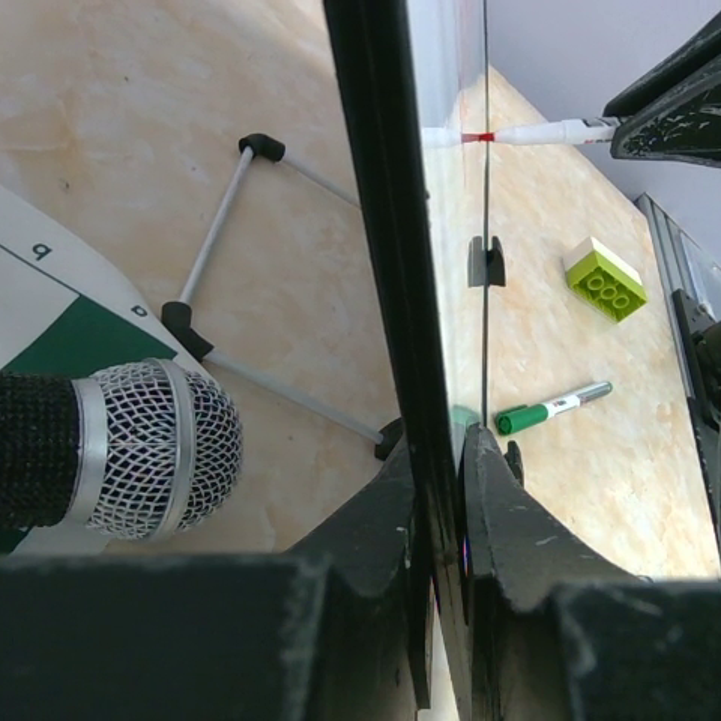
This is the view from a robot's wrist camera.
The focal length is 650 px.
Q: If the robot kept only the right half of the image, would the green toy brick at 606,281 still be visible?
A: yes
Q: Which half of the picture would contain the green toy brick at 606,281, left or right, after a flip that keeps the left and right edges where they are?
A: right
